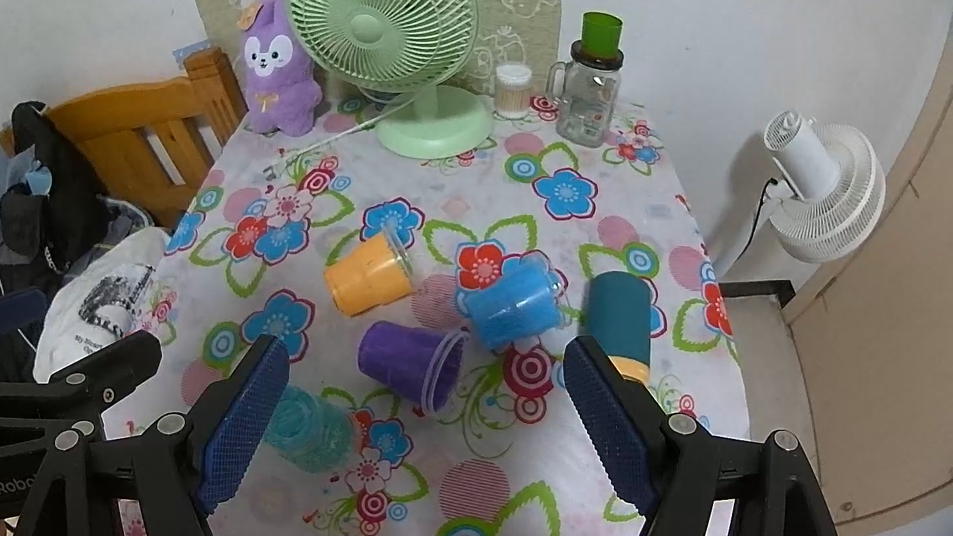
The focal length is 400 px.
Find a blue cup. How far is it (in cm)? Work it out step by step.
Pixel: (517, 306)
Opposite edges: (472, 321), (556, 288)
Apparent span = sqrt((556 - 472)^2 + (321 - 288)^2) = 90 px
Physical span: about 7.9 cm
Depth = focal length * physical span / apparent span = 400 * 7.9 / 90 = 35.1 cm
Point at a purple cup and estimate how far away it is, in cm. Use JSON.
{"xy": [419, 362], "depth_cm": 30.3}
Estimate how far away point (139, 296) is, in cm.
58.9
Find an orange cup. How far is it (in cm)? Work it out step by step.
Pixel: (375, 276)
Opposite edges: (331, 292), (408, 257)
Apparent span = sqrt((408 - 331)^2 + (292 - 257)^2) = 85 px
Physical span: about 8.1 cm
Depth = focal length * physical span / apparent span = 400 * 8.1 / 85 = 38.1 cm
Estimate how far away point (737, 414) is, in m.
0.287
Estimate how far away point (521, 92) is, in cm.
57.0
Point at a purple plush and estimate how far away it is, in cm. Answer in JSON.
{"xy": [284, 96], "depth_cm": 57.7}
